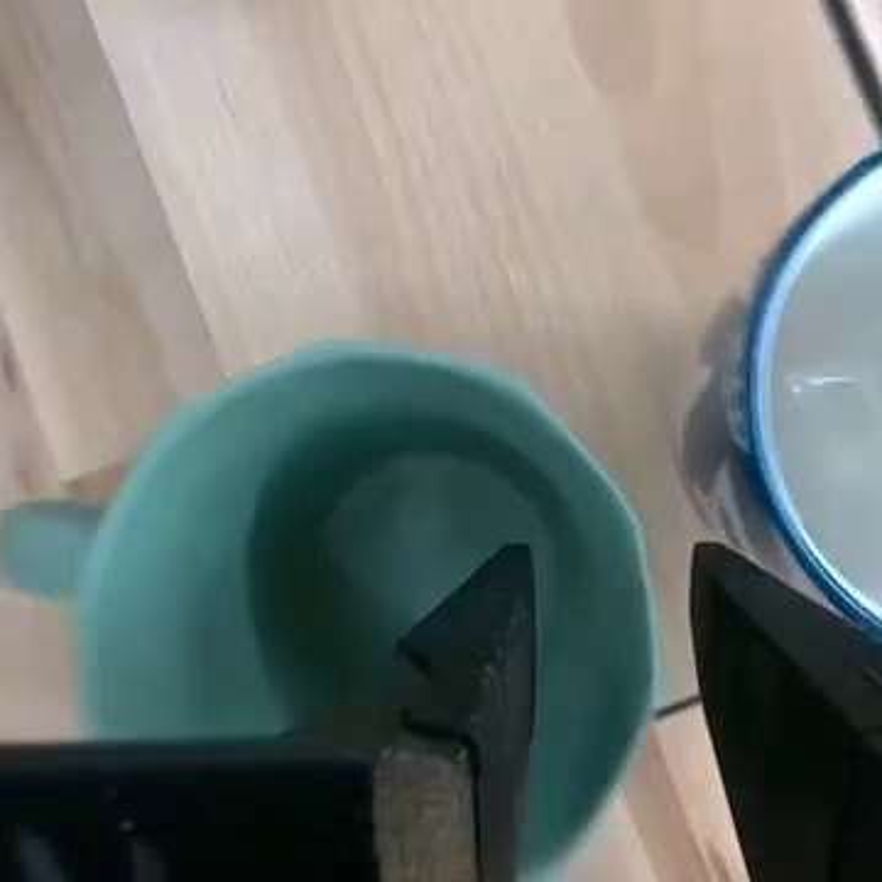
> Left or right of the claw is the teal green mug located at (309, 564)? Format: JSON
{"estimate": "left"}
> What distance is the teal green mug located at (309, 564) from the camera at? (in mm) No need to be exact. Format: JSON
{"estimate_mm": 175}
